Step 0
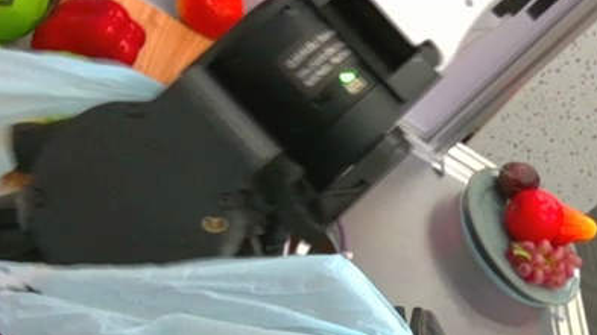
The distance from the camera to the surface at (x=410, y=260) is 78 cm.
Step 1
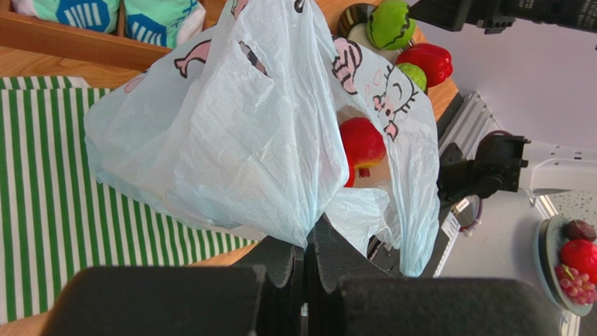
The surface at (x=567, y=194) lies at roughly 205 cm from the camera.
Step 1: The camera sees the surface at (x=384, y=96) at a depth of 15 cm.
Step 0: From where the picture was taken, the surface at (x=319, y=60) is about 26 cm away.
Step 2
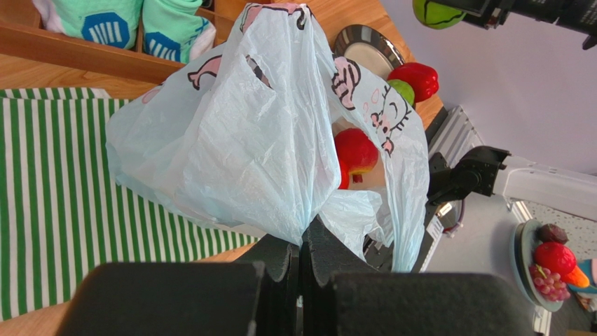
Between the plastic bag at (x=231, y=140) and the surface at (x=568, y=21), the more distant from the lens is the surface at (x=568, y=21).
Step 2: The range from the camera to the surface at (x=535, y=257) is 74 cm.
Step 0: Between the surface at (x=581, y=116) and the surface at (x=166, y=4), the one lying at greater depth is the surface at (x=581, y=116).
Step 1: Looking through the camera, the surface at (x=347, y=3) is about 60 cm away.
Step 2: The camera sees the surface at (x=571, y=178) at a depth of 44 cm.
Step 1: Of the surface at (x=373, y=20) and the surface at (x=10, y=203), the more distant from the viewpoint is the surface at (x=373, y=20).
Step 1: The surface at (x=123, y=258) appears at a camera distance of 31 cm.
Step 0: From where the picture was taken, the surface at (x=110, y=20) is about 60 cm away.
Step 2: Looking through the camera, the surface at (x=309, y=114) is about 12 cm away.
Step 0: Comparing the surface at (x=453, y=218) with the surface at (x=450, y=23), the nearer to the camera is the surface at (x=450, y=23).
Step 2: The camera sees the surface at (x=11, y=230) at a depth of 26 cm.
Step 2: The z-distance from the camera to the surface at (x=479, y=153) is 53 cm.
